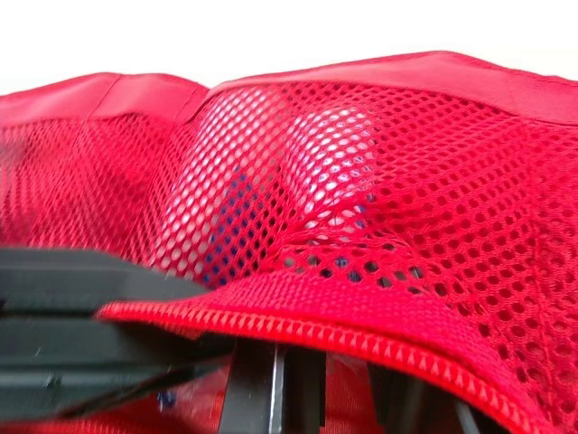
Estimate depth: the point at x=322, y=268. Answer: approx. 3 inches
10 inches — is the point at x=105, y=212 closer than that to the camera? Answer: yes
For my depth test, please say which of the point at x=115, y=400 and the point at x=543, y=89 is the farther object. Answer: the point at x=543, y=89
